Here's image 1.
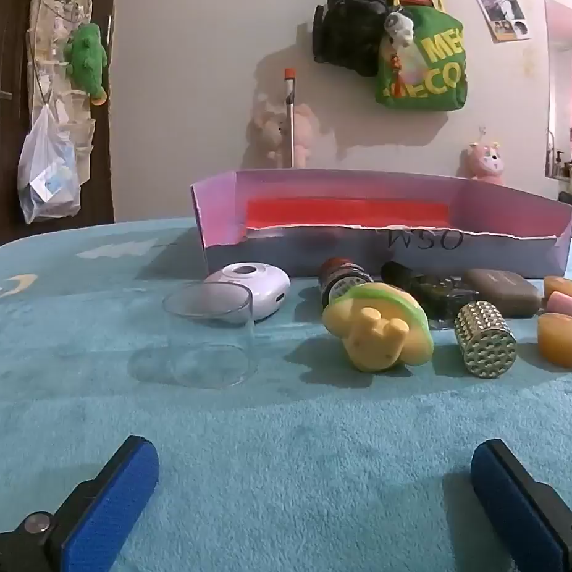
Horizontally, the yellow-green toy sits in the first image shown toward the right.
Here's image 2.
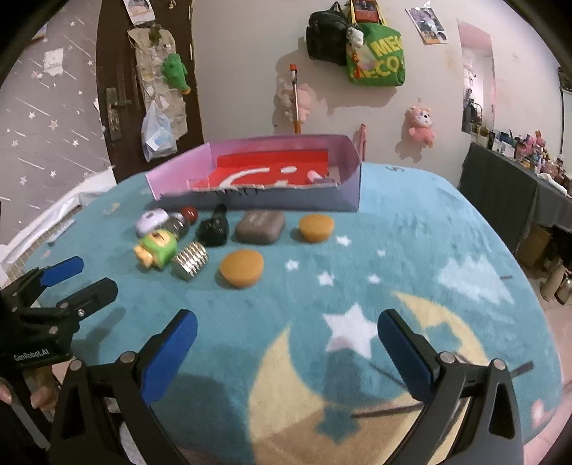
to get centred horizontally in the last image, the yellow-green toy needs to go right.
